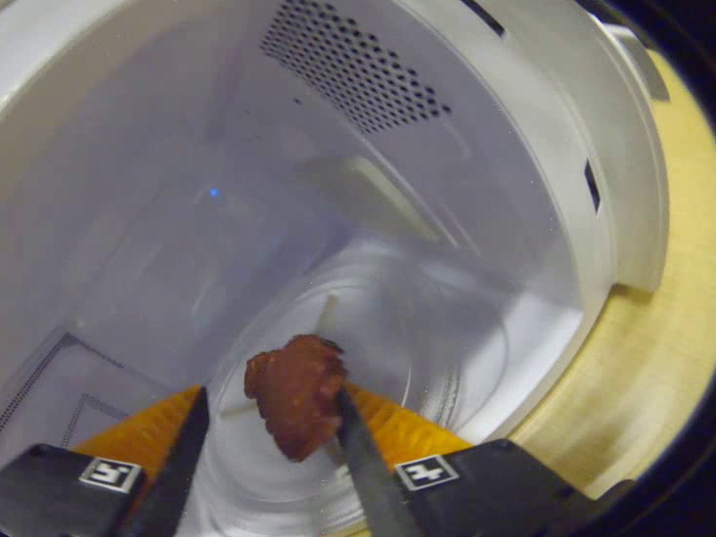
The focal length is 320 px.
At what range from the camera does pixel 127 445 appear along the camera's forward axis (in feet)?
0.223

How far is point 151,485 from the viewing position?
53mm

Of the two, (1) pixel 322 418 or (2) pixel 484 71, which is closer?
(2) pixel 484 71

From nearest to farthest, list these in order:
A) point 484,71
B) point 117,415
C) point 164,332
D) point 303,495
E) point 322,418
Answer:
point 484,71, point 322,418, point 303,495, point 117,415, point 164,332

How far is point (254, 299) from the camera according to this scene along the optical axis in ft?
1.105

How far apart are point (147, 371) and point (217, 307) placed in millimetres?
118

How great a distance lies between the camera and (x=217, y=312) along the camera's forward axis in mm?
323

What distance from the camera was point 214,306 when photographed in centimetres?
32.1

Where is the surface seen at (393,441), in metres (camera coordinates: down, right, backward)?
(0.069, 0.018, -0.097)

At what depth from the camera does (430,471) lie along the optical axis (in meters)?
0.074

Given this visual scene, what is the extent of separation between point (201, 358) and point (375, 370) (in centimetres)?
21.9

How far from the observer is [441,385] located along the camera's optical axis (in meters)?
0.159

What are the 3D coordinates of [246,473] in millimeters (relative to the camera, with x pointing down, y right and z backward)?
(182, -69, -182)

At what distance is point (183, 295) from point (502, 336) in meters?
0.307

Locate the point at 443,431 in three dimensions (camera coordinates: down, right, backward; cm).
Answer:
(6.9, 3.8, -10.3)

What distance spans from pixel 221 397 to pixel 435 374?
21.6 cm

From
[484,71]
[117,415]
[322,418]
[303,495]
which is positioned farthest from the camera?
[117,415]

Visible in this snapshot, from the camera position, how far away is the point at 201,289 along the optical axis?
313mm

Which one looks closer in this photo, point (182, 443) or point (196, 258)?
point (182, 443)

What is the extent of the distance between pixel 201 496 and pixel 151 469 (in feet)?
0.647

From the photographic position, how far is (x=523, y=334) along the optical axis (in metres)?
0.144

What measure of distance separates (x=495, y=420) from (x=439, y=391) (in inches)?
1.65

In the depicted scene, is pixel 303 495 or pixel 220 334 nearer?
pixel 303 495
